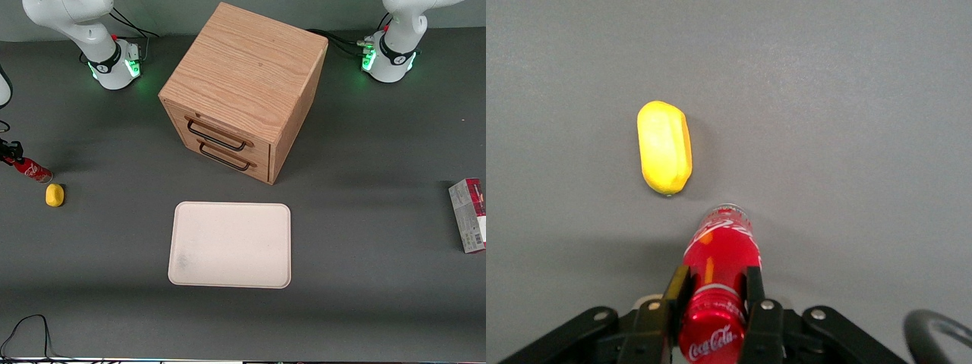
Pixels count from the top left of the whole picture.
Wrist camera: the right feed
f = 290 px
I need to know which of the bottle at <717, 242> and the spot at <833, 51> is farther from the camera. spot at <833, 51>
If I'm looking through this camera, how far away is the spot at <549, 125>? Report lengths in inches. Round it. 11
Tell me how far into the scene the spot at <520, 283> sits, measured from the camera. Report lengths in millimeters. 293
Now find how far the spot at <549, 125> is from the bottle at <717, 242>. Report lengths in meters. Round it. 0.22
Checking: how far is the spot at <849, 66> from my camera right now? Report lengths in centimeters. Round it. 28
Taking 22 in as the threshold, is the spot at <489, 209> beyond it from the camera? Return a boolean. false
